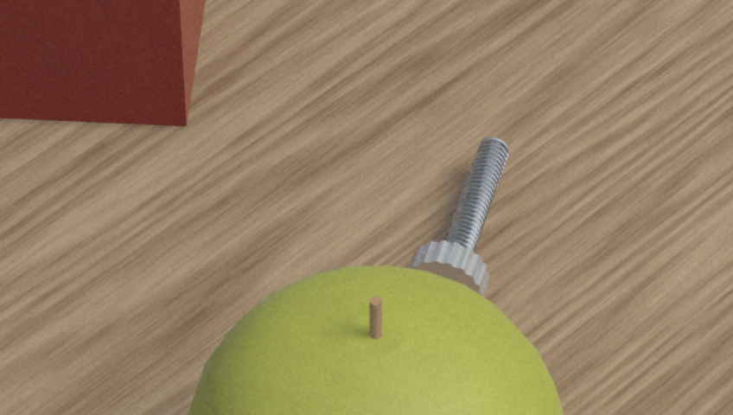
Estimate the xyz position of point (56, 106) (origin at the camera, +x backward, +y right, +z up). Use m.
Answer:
(-0.783, -0.078, 0.025)

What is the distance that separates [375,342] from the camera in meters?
0.632

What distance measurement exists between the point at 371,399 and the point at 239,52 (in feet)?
0.661

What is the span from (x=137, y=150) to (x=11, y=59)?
0.128 ft

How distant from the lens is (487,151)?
0.761 meters

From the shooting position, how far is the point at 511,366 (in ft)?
2.097

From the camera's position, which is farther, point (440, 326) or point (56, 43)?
point (56, 43)

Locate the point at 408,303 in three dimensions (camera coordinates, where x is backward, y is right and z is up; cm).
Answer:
(-64.2, 0.9, -2.0)

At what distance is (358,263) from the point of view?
752mm

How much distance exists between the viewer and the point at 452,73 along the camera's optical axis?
2.626 feet

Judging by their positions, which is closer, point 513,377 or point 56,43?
point 513,377

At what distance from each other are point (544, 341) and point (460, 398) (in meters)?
0.110

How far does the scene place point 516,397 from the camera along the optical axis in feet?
2.086

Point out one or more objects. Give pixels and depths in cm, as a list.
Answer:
- bolt (468, 222): 74.3 cm

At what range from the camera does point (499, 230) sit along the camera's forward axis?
0.760 m

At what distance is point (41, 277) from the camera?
0.749 metres

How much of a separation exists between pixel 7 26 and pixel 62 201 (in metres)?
0.045

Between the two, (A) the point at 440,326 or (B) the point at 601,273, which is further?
(B) the point at 601,273
